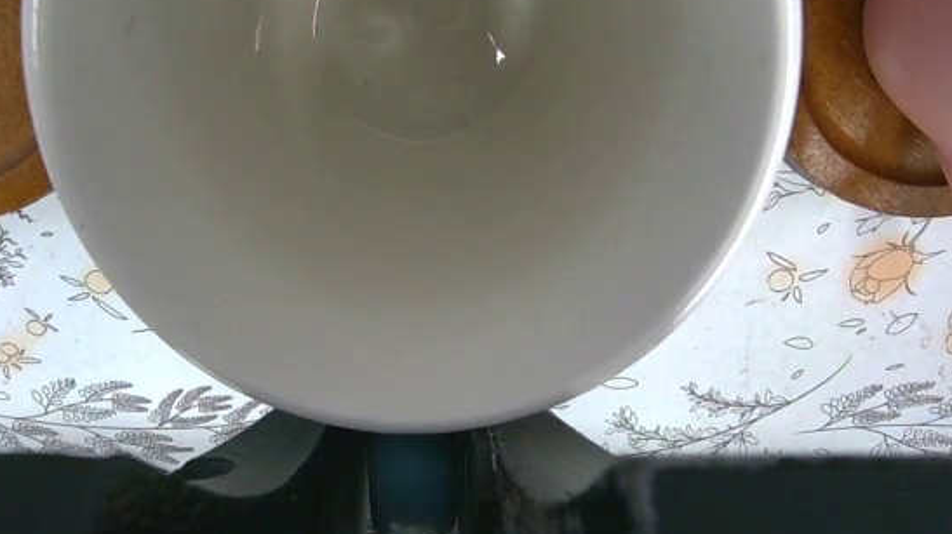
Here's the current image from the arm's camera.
Query: What is the distance between the camera and the pink mug at x=923, y=2? Roughly is fine. Don't use digits.
Result: fourteen centimetres
Query: What lateral offset do the fingertips have to make up to be aligned with the pink mug at x=923, y=2? Roughly is fine. Don't use digits.
Result: right eleven centimetres
